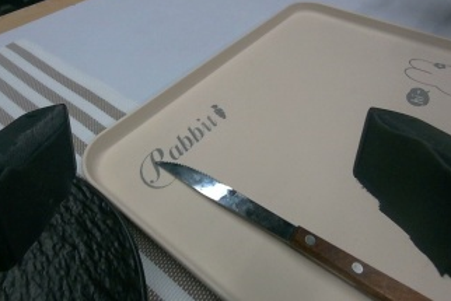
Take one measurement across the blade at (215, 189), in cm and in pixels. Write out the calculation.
True size ≈ 10.0 cm
Edges: (167, 162), (292, 234)
Size in pixels = sqrt((292 - 167)^2 + (234 - 162)^2) = 144 px
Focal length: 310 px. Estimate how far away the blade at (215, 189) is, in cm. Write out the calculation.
Depth = focal length * true size / size in pixels = 310 * 10.0 / 144 = 21.5 cm
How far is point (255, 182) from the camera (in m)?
0.220
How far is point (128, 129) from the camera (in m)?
0.253
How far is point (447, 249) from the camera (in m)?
0.063
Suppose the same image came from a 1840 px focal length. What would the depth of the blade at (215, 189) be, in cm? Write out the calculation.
Depth = focal length * true size / size in pixels = 1840 * 10.0 / 144 = 127.8 cm
